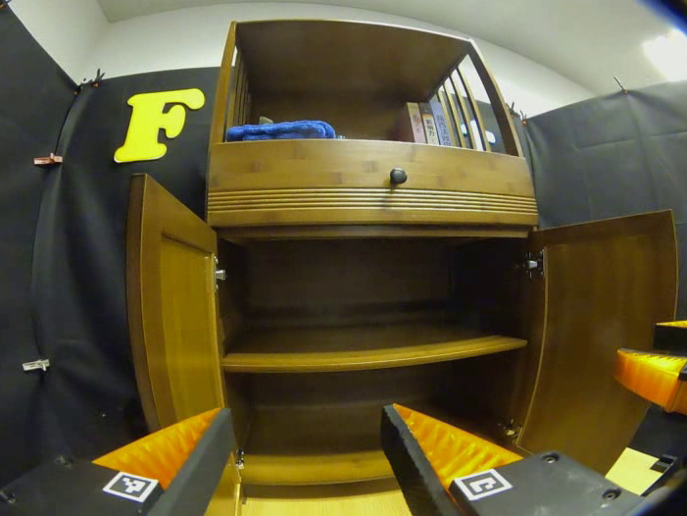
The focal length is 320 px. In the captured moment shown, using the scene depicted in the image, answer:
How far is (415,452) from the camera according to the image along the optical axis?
94 millimetres

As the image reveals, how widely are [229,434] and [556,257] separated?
51.2cm

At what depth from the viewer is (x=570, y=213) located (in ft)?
3.57

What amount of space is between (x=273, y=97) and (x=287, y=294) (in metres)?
0.69

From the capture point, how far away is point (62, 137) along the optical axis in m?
0.66

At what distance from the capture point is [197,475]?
0.08 metres

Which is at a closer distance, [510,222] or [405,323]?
[510,222]

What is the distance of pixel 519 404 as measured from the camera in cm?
48.0

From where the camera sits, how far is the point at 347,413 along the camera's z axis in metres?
0.75

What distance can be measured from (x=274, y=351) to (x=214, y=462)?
408mm

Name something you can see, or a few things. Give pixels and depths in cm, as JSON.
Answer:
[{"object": "wooden shoe cabinet", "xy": [366, 191], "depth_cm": 46.2}, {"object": "shelf", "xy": [366, 352], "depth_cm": 49.3}, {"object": "blue cloth", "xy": [279, 129], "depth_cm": 49.9}]

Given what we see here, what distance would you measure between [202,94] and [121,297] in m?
0.81

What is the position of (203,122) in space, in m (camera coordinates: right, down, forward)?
(-0.440, -0.508, 0.856)

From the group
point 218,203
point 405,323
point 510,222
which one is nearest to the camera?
point 218,203

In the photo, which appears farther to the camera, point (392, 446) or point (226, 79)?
point (226, 79)

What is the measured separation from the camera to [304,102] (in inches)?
34.12

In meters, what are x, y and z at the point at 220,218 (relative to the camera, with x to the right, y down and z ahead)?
(-0.175, -0.066, 0.422)

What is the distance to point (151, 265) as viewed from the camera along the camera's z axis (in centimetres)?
17.1
